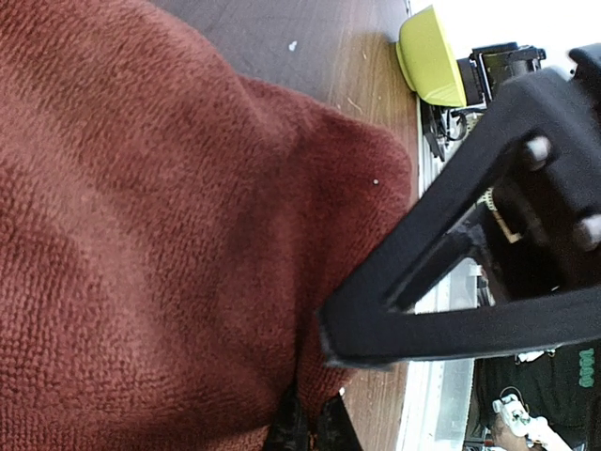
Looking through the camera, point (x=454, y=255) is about 0.107 m away.
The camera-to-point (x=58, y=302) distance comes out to 0.041 m.
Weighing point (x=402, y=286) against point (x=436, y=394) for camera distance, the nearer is point (x=402, y=286).
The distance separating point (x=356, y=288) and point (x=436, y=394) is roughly 0.280 m.
